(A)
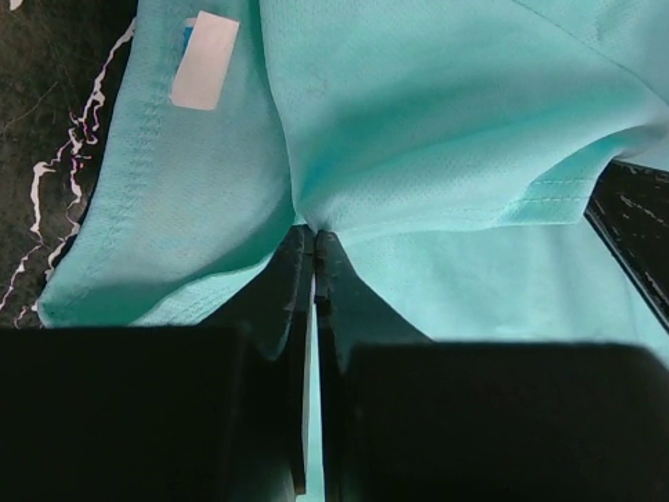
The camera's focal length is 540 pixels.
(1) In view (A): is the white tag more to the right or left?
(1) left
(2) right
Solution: (1) left
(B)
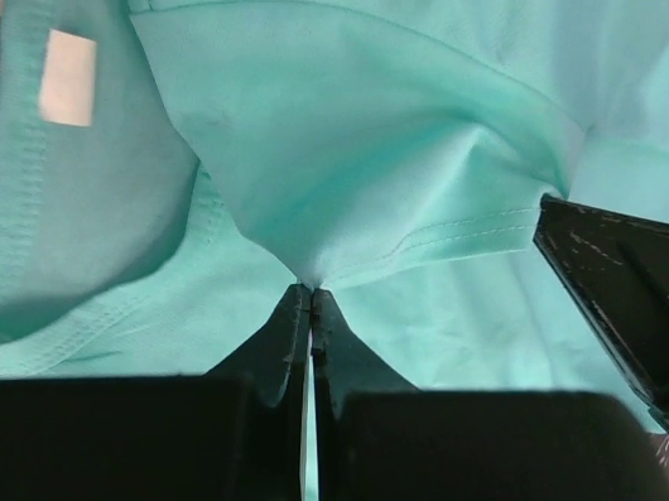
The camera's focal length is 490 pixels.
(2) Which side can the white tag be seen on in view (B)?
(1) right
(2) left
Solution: (2) left
